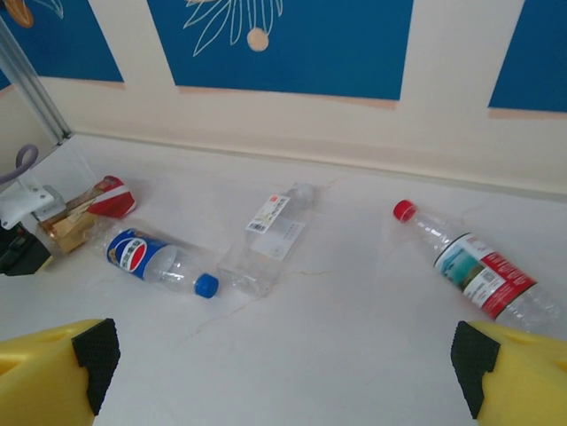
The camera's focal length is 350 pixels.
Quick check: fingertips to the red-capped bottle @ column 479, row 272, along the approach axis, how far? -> 26.2 centimeters
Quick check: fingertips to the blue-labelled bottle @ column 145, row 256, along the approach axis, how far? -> 32.6 centimeters
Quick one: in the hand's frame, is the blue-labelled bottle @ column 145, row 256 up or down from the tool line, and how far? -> 19.4 centimeters down
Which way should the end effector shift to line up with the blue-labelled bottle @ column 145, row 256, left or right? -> left
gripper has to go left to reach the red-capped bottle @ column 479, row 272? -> no
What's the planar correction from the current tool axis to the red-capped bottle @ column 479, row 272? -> 22.6 centimeters right and 17.0 centimeters down
